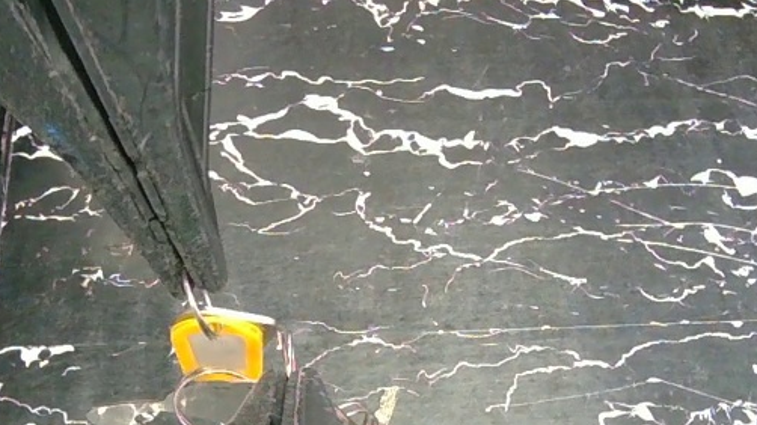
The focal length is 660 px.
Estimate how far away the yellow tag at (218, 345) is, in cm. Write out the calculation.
Actual span ≈ 2.2 cm
Opposite edges: (172, 345), (264, 345)
Span in the image = 264 - 172 = 92 px
Depth = focal length * actual span / span in the image = 660 * 2.2 / 92 = 15.8 cm
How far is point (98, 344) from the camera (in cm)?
34.0
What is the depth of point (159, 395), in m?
0.332
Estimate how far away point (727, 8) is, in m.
0.463
